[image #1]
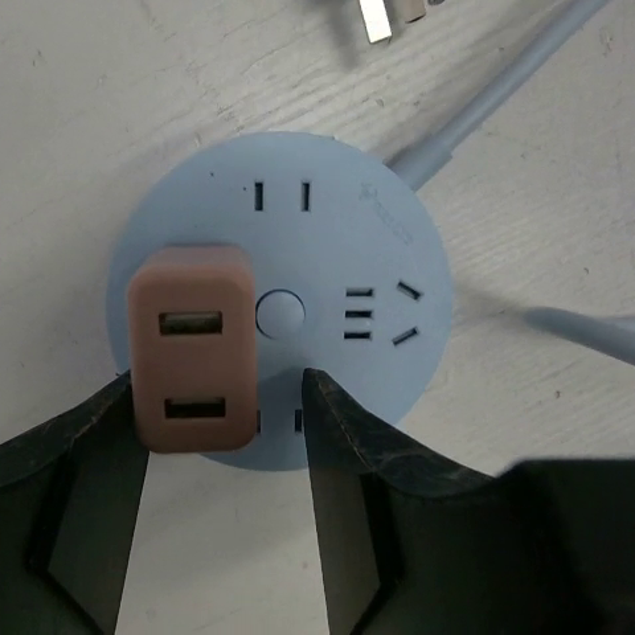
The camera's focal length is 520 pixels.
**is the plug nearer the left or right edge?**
Left.

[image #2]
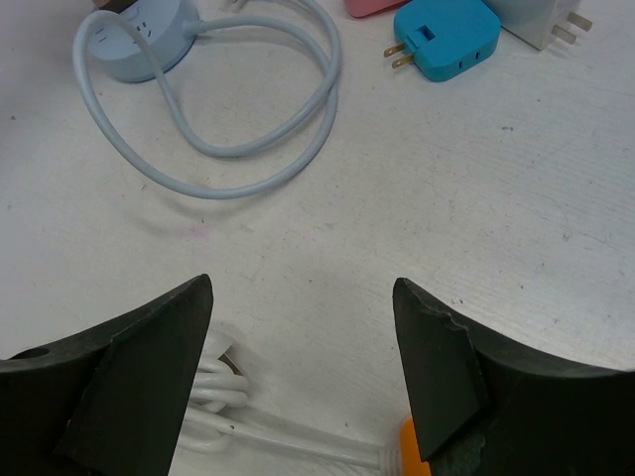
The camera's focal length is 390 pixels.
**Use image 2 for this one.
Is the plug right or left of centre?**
Right.

